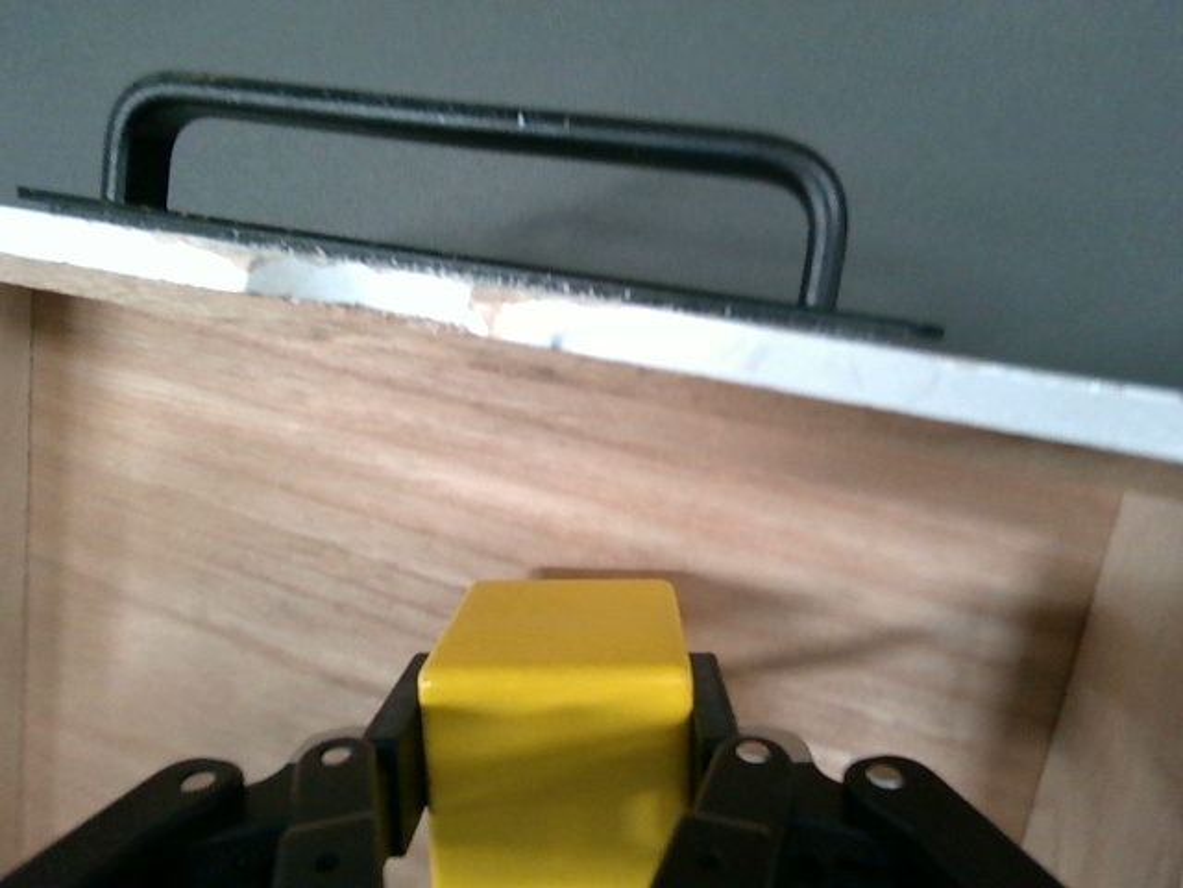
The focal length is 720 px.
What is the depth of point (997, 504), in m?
0.16
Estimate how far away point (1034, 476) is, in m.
0.16
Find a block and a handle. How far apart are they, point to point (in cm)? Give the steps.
Block: pixel (557, 685), depth ≈ 12.4 cm
Handle: pixel (158, 106), depth ≈ 15.4 cm
Difference across the image ≈ 14.5 cm
Depth difference = 15.4 - 12.4 = 3.0 cm
Total distance = √(difference across the image² + depth difference²) = √(14.5² + 3.0²) = 14.8 cm
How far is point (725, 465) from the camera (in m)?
0.17
